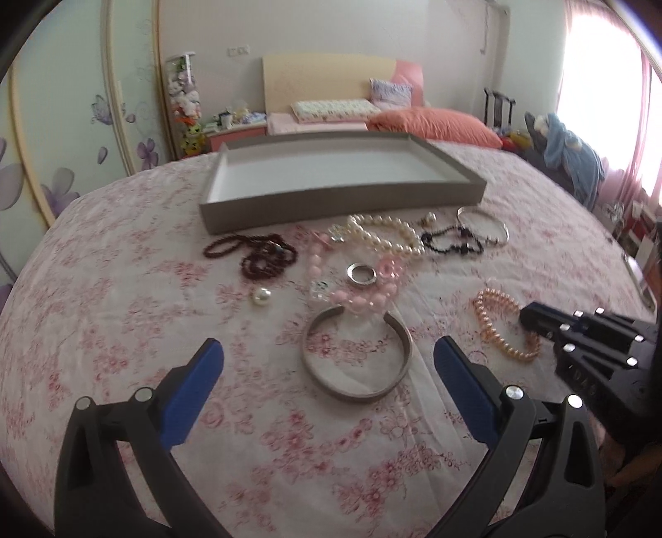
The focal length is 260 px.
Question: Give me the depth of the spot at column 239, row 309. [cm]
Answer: 16.6cm

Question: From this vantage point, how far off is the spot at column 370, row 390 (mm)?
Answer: 130mm

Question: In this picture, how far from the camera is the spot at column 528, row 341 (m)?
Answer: 0.146m

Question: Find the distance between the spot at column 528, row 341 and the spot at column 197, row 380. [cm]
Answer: 21.3cm

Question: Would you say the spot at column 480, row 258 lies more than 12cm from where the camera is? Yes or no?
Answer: yes

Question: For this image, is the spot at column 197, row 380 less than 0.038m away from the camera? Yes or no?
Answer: no

